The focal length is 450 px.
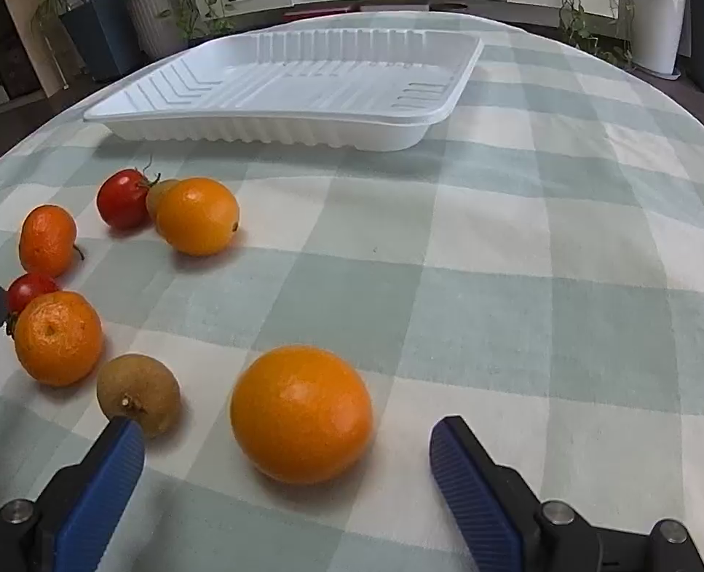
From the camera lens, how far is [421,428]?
0.426ft

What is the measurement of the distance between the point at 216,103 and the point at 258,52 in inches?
4.09

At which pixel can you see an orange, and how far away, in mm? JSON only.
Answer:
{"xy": [301, 415], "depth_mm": 103}

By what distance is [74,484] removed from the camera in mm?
69

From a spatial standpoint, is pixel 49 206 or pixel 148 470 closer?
pixel 148 470

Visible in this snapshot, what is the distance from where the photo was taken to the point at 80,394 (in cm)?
14.7

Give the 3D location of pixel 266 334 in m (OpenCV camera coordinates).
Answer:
(-0.031, 0.018, 0.162)

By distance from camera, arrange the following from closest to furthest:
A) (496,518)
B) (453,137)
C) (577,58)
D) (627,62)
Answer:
(496,518)
(453,137)
(577,58)
(627,62)

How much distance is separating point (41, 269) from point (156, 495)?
142 mm

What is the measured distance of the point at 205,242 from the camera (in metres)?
0.183

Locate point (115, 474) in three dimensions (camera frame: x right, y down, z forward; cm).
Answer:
(-5.2, 4.2, 8.3)

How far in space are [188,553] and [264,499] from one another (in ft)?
0.092

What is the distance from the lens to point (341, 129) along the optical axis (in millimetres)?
219

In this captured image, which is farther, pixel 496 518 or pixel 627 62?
pixel 627 62

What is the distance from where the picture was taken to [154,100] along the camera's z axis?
1.133 ft

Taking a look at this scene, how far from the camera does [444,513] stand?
11.0cm

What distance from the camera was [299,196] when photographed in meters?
0.219

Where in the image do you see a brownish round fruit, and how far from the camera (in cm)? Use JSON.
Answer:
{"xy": [139, 394], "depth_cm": 12.2}

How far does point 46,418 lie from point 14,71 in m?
3.421
